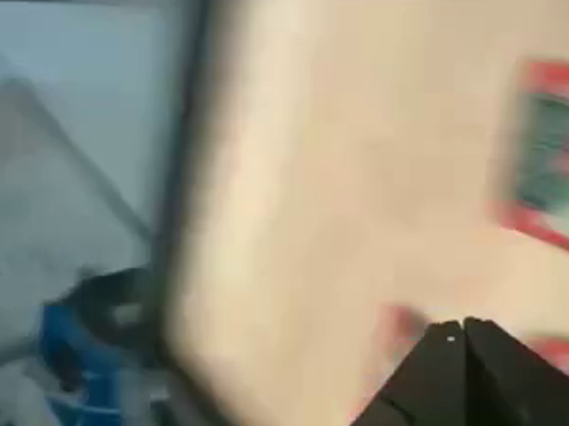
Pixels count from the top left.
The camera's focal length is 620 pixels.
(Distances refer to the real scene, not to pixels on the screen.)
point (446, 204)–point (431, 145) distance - 25mm.
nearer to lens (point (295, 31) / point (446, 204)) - Point (446, 204).
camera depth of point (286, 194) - 328mm.
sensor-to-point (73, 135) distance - 2405mm.
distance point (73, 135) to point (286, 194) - 2224mm.
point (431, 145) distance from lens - 249mm.
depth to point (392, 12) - 251mm.
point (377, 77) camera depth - 264mm.
